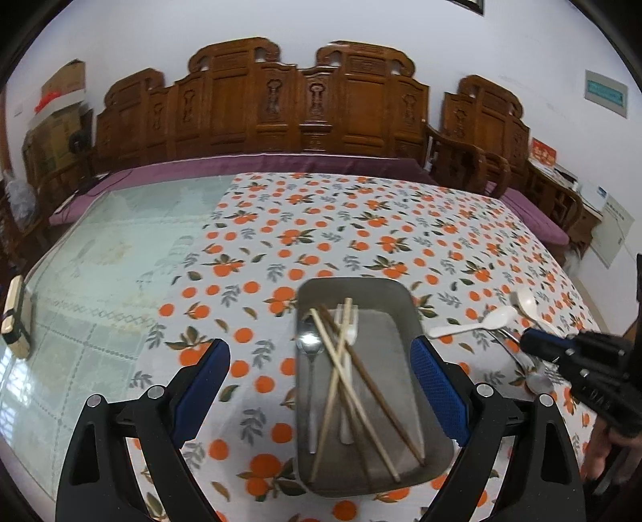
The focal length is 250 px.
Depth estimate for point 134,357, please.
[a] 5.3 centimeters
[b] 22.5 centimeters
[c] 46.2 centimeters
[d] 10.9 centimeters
[b] 22.5 centimeters
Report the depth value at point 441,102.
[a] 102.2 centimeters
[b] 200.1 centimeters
[a] 102.2 centimeters
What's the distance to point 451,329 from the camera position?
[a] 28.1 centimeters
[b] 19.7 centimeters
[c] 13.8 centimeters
[a] 28.1 centimeters
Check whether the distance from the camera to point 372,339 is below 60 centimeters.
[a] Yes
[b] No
[a] Yes
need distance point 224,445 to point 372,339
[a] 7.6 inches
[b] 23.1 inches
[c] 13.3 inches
[a] 7.6 inches
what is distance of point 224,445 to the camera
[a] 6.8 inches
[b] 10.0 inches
[a] 6.8 inches
